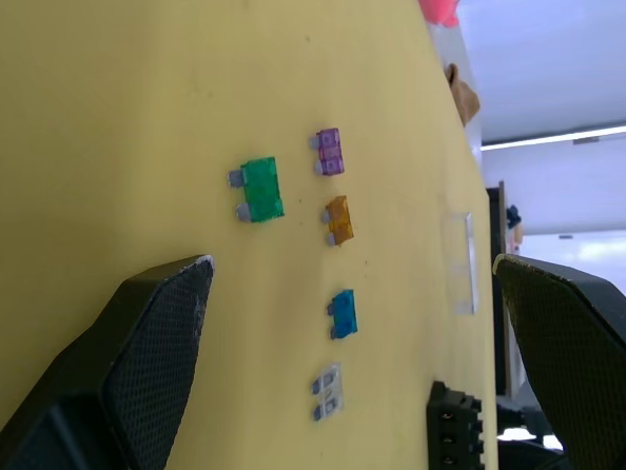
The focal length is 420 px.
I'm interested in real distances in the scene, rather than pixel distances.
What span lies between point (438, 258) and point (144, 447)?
31.7 cm

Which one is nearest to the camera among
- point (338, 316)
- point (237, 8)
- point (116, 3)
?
point (116, 3)

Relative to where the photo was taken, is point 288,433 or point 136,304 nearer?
point 136,304

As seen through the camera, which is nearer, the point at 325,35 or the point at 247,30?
the point at 247,30

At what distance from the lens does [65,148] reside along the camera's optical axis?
2.93 inches

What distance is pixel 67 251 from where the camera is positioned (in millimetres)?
73

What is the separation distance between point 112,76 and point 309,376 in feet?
0.36

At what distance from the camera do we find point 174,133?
0.10 meters

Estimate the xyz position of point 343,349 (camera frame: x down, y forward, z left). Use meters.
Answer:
(0.048, 0.173, -0.012)

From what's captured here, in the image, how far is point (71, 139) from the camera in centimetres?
7.5

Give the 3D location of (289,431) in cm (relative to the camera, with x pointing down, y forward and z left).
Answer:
(6.3, 13.1, 0.8)

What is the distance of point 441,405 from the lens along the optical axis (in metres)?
0.29

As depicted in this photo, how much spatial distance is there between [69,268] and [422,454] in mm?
268

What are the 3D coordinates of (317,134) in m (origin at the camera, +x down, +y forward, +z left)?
(-0.041, 0.167, -0.001)

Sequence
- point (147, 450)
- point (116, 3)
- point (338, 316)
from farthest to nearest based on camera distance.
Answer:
point (338, 316) > point (116, 3) > point (147, 450)

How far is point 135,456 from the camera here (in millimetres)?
62

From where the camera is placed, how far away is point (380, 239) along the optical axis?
0.741 ft

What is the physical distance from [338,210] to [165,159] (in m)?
0.09

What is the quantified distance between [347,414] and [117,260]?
124mm

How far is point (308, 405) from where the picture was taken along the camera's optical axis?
0.471 feet

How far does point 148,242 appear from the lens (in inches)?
3.50

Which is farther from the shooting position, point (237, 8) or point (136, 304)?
point (237, 8)

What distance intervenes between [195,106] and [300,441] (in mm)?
110
